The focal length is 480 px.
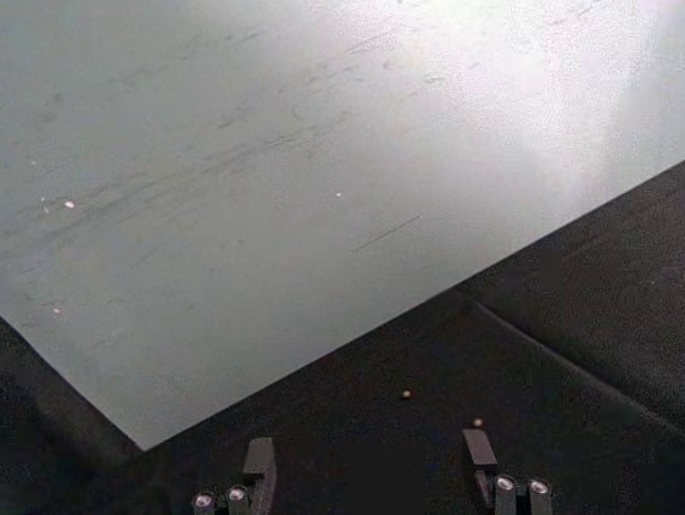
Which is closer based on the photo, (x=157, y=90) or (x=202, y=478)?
(x=202, y=478)

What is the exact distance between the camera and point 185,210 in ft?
2.080

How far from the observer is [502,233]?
809mm

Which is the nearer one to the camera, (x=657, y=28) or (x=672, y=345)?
(x=672, y=345)

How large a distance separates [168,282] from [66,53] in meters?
0.297

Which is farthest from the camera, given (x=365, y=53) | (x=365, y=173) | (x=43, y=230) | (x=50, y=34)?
(x=365, y=173)

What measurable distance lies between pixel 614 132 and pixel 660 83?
11.6 cm

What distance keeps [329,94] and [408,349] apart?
399 millimetres

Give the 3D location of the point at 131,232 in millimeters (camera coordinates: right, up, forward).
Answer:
(-272, 32, 620)

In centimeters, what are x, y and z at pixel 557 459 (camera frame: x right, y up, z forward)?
(12.3, -11.6, 27.0)

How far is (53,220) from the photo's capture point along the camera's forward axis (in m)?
0.588

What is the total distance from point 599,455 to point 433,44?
1.899 feet

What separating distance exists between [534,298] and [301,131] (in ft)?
1.294

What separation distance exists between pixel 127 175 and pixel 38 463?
351 millimetres

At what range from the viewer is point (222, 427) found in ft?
1.273

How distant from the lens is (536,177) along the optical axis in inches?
31.35

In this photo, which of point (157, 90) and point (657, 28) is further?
point (657, 28)

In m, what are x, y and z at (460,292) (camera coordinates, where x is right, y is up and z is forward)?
(0.105, -0.031, 0.426)

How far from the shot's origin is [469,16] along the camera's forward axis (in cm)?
67.6

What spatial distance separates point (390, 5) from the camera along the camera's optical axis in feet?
2.096

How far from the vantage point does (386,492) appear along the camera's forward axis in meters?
0.287

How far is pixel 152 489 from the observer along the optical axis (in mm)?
356

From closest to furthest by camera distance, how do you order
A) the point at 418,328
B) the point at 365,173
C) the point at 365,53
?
the point at 418,328
the point at 365,53
the point at 365,173
